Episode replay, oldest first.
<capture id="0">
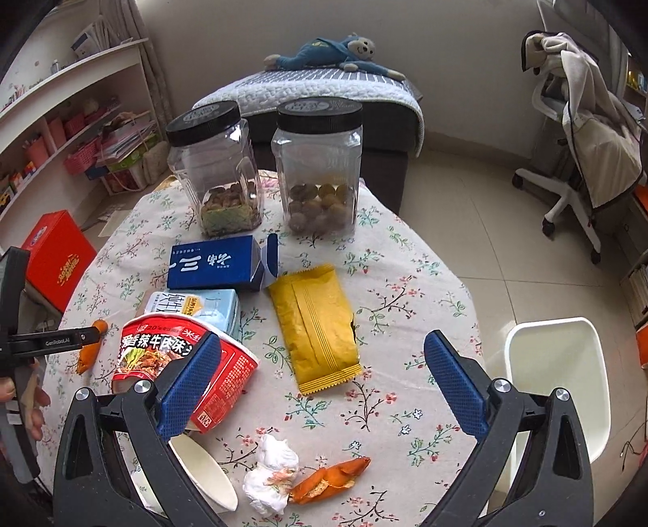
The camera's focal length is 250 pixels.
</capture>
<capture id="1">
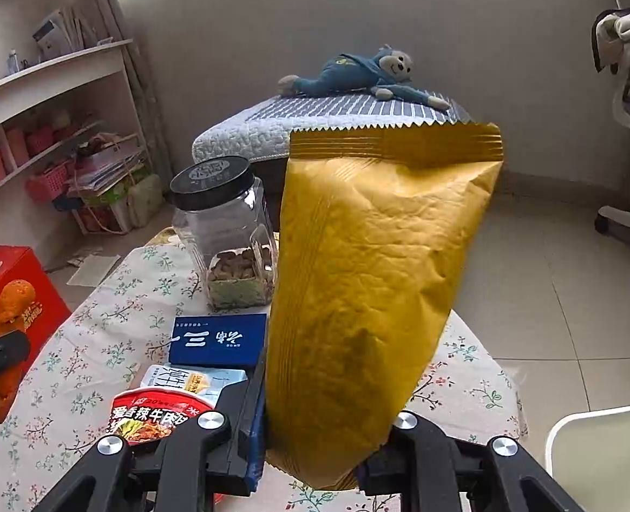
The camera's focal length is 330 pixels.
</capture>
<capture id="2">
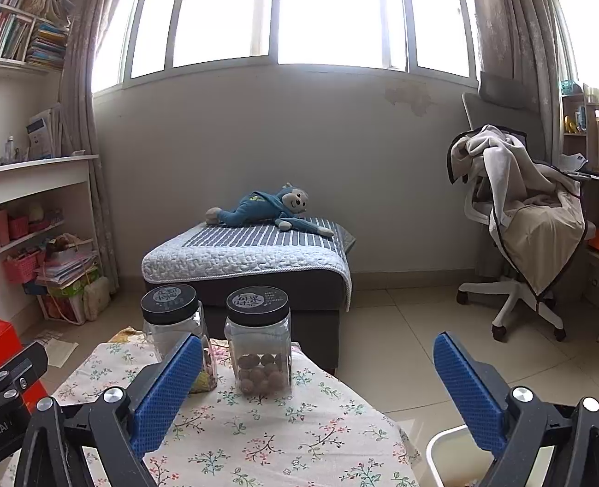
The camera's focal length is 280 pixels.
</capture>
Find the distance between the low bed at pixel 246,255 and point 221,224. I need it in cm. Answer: 34.7 cm
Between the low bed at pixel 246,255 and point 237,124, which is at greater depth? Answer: point 237,124
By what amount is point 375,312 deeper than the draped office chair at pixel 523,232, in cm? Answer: 44.9 cm
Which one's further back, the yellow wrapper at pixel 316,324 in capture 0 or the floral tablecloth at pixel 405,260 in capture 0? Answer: the floral tablecloth
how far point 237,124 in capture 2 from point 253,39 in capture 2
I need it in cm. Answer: 45.5 cm
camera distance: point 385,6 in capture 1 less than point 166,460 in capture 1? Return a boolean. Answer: false
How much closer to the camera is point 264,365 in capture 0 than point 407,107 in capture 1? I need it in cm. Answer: 42.2 cm
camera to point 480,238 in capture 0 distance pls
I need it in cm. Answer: 67.5 cm
